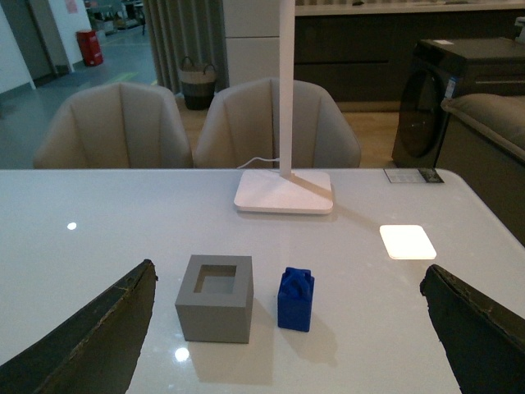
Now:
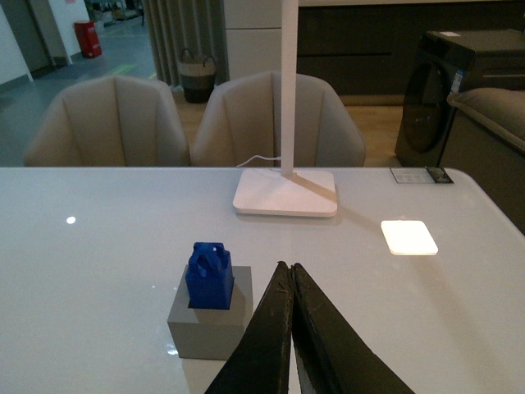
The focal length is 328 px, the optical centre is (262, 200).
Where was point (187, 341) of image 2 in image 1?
[193, 324]
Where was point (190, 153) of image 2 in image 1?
[193, 156]
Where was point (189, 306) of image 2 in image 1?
[195, 291]
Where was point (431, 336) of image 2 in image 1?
[420, 321]
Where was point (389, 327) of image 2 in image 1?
[381, 314]
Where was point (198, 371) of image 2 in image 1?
[202, 353]
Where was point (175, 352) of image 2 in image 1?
[182, 336]
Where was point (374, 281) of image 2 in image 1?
[367, 272]
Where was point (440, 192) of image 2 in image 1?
[431, 191]
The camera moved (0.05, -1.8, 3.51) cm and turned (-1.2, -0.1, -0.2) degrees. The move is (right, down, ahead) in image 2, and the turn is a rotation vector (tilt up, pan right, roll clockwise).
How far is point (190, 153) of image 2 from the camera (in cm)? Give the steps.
Match in image 1: (193, 156)
Lens distortion: small
Without the rotation = (193, 156) rotated by (1.2, 0.1, 0.2) degrees = (194, 149)
Parallax in x = 194 - 190 = 4 px, too small to triangulate
Estimated depth ≈ 91.2 cm
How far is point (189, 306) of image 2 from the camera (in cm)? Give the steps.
Match in image 1: (195, 291)
Lens distortion: small
Without the rotation = (195, 291) rotated by (1.2, 0.1, 0.2) degrees = (196, 283)
Parallax in y = 283 - 306 = -23 px
Pixels from centre = 283 - 200 = 83 px
Depth = (focal length · move down - pixels from centre · move ahead) / parallax = (328 · (-1.8) - 83 · 3.51) / (-23) = (-590.4 - 291.33) / (-23) = -881.73 / (-23) = 38.3 cm
